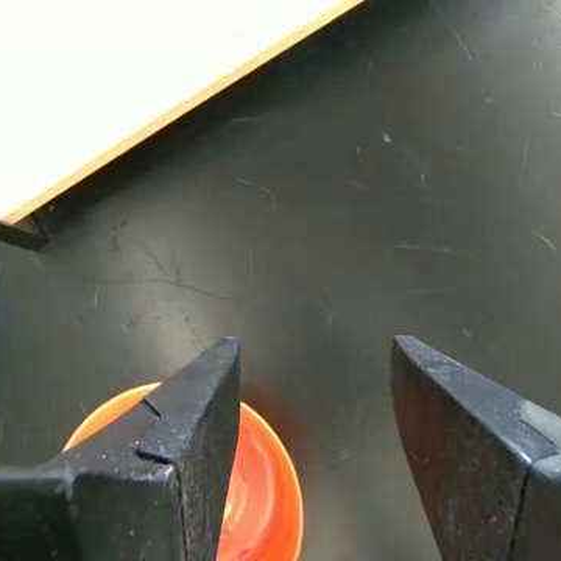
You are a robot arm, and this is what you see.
(1) Must the gripper travel right to line up horizontally with the orange bowl near (x=262, y=511), which stays where it is?
1: No
2: Yes
Solution: 1
(2) Which vertical direction in the image leads the gripper toward the orange bowl near (x=262, y=511)?
1: down
2: up
Solution: 1
